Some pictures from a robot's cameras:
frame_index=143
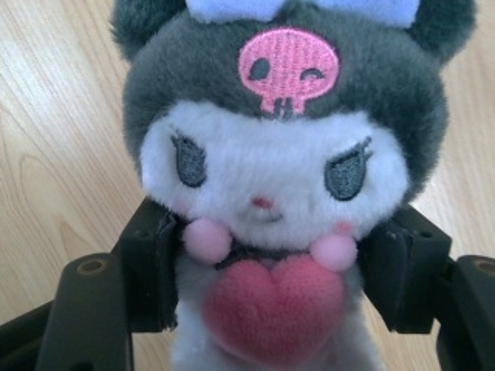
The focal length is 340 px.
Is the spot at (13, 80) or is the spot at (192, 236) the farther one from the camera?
the spot at (13, 80)

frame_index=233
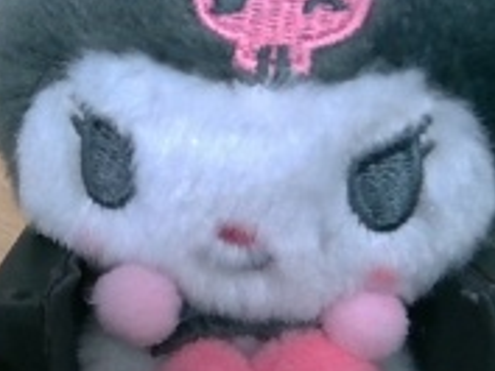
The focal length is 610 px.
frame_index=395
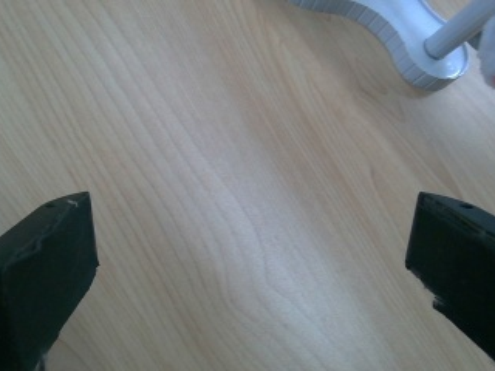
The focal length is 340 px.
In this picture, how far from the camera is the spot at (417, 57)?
26.9 cm

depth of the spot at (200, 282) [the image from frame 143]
7.9 cm

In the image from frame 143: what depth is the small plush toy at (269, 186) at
7.1 cm

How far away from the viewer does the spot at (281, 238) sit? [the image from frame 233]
7.3 cm

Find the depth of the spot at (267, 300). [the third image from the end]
7.2 cm

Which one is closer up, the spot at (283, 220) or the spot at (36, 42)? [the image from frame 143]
the spot at (283, 220)

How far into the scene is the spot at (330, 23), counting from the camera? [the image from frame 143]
6.3 cm

